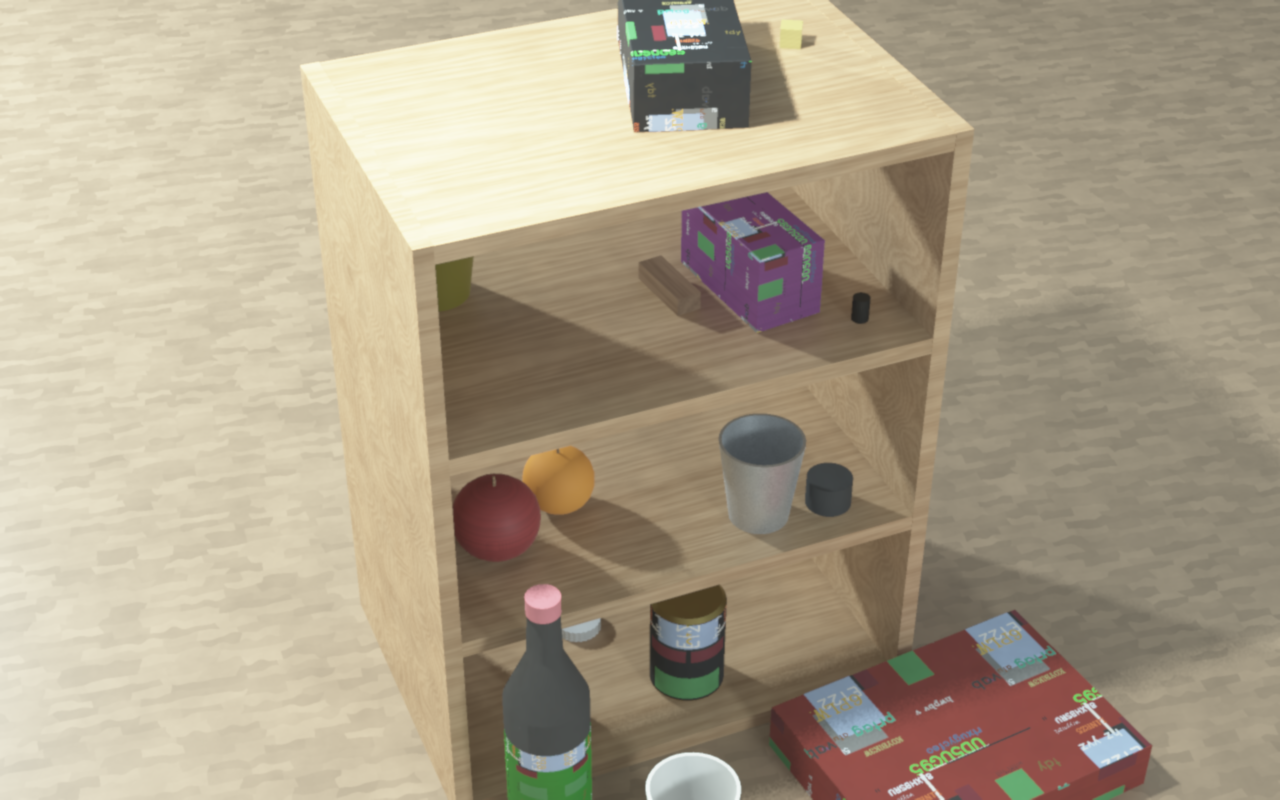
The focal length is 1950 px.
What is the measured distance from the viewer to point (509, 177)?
152.1cm

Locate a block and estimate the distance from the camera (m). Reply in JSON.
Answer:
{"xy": [669, 285], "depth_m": 1.735}

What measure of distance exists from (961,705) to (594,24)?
2.381 ft

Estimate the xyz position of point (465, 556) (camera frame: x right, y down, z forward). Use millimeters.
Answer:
(-159, 143, 1776)

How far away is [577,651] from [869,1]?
1604 millimetres

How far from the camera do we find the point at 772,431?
1.806m

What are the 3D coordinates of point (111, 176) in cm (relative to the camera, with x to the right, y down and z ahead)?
(-74.6, -31.5, 274.9)

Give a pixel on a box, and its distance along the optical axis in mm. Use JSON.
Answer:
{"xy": [755, 259], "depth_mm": 1667}

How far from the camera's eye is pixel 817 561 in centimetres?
206.7

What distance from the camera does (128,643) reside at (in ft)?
6.552

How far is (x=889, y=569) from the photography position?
74.81 inches

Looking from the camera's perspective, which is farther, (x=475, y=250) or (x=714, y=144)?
(x=714, y=144)

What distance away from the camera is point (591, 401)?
1626 mm

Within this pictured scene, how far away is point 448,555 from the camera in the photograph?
162.0cm

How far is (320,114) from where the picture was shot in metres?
1.637

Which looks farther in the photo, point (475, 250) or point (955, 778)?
point (955, 778)

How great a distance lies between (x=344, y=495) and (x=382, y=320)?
2.062 feet

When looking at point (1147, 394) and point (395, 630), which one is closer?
point (395, 630)

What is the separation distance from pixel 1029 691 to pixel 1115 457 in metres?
0.466
